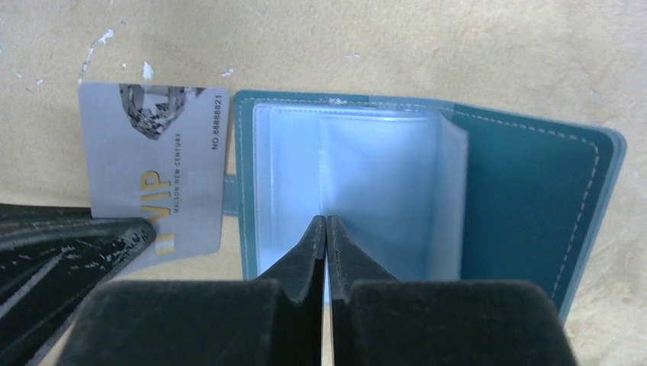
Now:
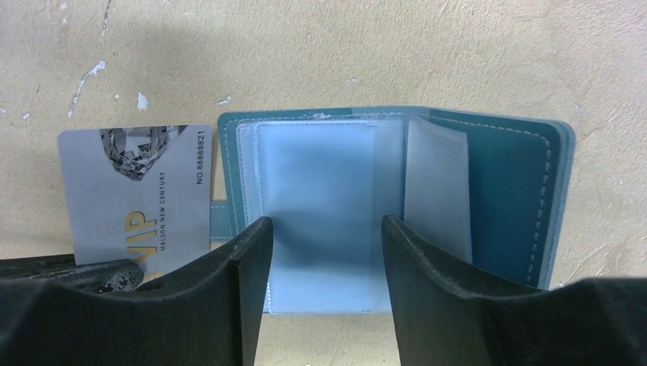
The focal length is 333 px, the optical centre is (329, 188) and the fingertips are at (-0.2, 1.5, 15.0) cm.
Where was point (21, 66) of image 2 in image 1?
[36, 33]
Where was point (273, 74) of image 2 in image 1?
[275, 47]
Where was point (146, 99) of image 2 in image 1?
[152, 69]
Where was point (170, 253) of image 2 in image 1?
[183, 216]
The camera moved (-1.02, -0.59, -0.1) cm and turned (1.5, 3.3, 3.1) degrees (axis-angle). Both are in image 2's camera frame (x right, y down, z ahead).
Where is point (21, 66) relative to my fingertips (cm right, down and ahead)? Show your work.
Match in image 1: (36, 33)
Lens distortion: small
Without the rotation = (36, 33) rotated by (-1.5, -3.3, -3.1) degrees = (-4, 52)
Shift in x = -4 - 21 = -25 px
Pixels from centre = -4 - 329 = -333 px
Depth = (focal length * move right - pixels from centre * move ahead) / shift = (333 * (-1.02) - (-333) * (-0.1)) / (-25) = (-339.66 - 33.3) / (-25) = -372.96 / (-25) = 14.9 cm
Right of the camera: about -14.0 cm
Down from the camera: about -5.5 cm
From the fingertips = (right, down, depth) - fingertips = (-14.0, -5.5, 14.9) - (-0.2, 1.5, 15.0) = (-13.8, -7.0, -0.1) cm
Is that point where the fingertips would close? no
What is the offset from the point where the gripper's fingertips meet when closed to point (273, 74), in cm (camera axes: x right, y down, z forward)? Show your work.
Match in image 1: (275, 47)
Lens distortion: small
Without the rotation = (275, 47) rotated by (-1.5, -3.3, -3.1) degrees = (248, 59)
Shift in x = 248 - 273 = -25 px
Pixels from centre = 248 - 329 = -81 px
Depth = (focal length * move right - pixels from centre * move ahead) / shift = (333 * (-1.02) - (-81) * (-0.1)) / (-25) = (-339.66 - 8.1) / (-25) = -347.76 / (-25) = 13.9 cm
Right of the camera = (x - centre x) * depth / focal length = (273 - 329) * 13.9 / 333 = -2.3 cm
Down from the camera = (y - centre y) * depth / focal length = (74 - 188) * 13.9 / 333 = -4.8 cm
From the fingertips = (right, down, depth) - fingertips = (-2.3, -4.8, 13.9) - (-0.2, 1.5, 15.0) = (-2.1, -6.3, -1.1) cm
Is that point where the fingertips would close? no
